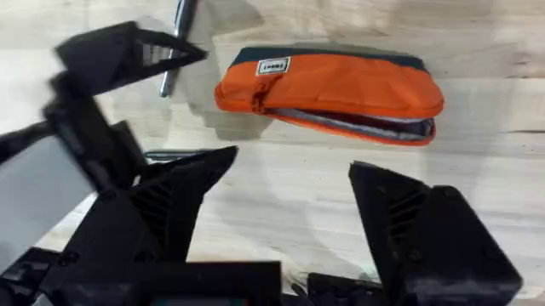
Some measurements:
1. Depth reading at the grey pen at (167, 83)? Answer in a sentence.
The grey pen at (167, 83) lies at roughly 415 mm from the camera.
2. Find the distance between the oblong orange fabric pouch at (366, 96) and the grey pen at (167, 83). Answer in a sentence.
The vector from the oblong orange fabric pouch at (366, 96) to the grey pen at (167, 83) has a length of 271 mm.
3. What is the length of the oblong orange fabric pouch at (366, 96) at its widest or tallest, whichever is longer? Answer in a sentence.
The real-world length of the oblong orange fabric pouch at (366, 96) comes to approximately 218 mm.
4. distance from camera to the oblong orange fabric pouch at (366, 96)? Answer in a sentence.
The distance between the lens and the oblong orange fabric pouch at (366, 96) is 264 mm.
